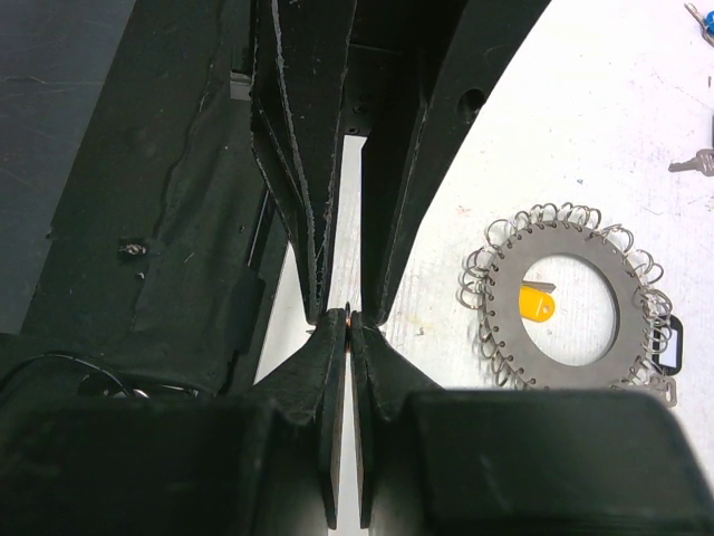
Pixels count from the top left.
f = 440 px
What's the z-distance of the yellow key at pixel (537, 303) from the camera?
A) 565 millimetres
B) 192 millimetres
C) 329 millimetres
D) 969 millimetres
C
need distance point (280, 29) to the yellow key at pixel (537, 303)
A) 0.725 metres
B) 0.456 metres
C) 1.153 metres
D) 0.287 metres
D
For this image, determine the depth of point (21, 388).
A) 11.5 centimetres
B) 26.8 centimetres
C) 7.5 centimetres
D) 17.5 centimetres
B
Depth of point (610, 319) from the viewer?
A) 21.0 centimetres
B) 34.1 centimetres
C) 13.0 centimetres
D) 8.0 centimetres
B
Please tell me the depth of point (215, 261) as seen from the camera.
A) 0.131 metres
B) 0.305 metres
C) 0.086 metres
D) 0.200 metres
B
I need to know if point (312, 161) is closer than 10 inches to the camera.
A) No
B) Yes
B
